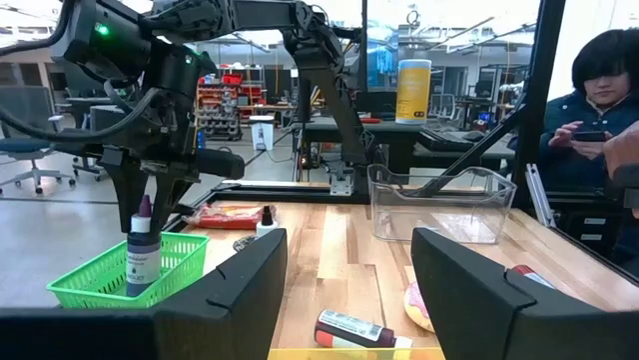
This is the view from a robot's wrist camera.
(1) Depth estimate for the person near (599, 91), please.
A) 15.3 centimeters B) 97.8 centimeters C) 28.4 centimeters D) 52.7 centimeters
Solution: B
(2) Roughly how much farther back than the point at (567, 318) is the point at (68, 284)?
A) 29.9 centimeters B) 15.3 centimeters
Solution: A
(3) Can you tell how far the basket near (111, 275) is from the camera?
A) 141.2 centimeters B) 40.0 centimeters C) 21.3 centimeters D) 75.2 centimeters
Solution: B
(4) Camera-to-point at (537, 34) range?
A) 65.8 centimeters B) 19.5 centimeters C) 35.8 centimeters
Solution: A
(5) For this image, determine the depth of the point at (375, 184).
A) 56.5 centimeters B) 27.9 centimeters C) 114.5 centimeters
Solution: A
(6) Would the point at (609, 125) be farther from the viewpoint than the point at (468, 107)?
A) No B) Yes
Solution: A
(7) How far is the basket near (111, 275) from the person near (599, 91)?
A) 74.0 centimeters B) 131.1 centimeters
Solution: B
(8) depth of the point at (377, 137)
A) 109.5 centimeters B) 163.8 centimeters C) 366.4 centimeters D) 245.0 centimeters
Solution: A
